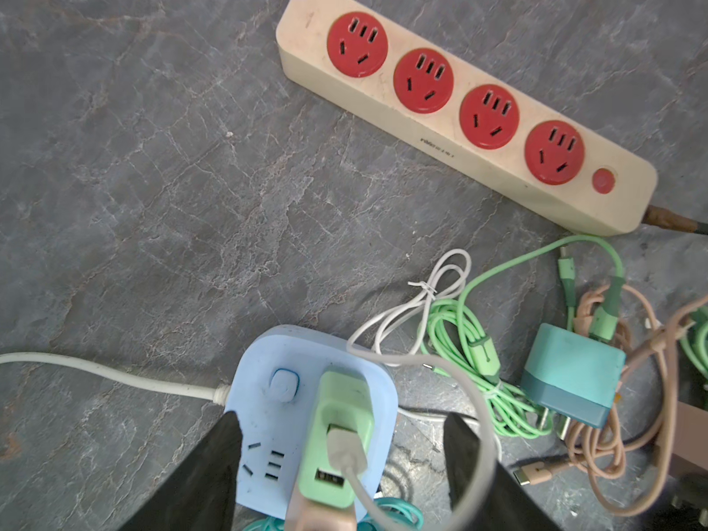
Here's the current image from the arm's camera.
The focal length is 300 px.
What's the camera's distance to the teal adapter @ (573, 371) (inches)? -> 6.9 inches
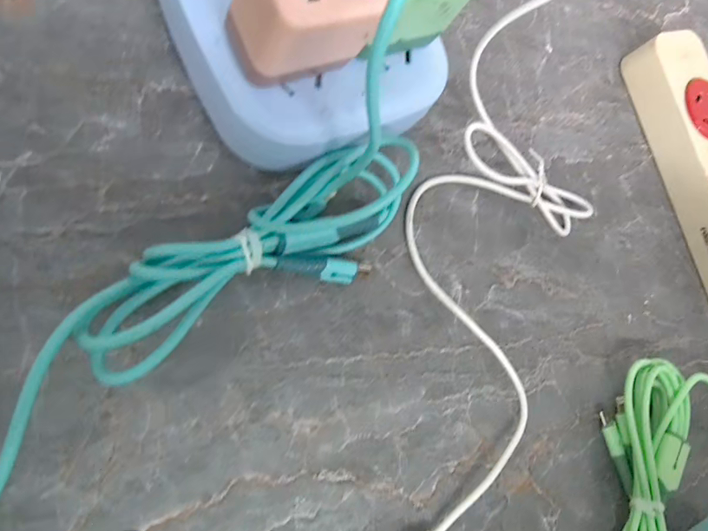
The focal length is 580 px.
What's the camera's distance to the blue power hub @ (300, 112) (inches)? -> 8.2 inches
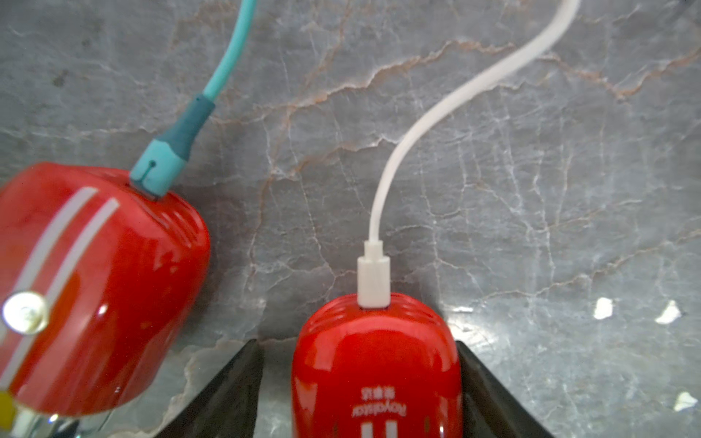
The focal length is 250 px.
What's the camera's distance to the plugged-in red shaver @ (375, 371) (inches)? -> 2.6 inches
